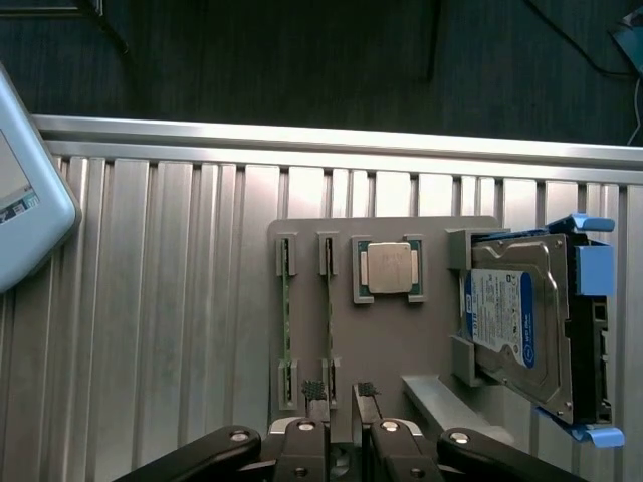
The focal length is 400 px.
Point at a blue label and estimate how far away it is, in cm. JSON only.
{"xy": [525, 280], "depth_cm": 24.1}
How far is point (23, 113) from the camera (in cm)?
32.4
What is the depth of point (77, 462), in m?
0.345
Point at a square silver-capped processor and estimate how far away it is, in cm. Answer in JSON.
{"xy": [389, 263], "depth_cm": 33.7}
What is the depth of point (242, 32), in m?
1.217
